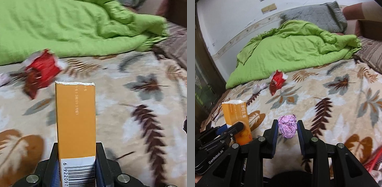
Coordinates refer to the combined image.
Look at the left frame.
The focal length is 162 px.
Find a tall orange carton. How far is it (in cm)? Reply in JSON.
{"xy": [75, 120], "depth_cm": 9.7}
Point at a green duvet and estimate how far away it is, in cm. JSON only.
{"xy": [37, 23], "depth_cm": 57.7}
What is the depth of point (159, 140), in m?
0.27
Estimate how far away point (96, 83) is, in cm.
41.4
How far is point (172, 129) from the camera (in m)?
0.29
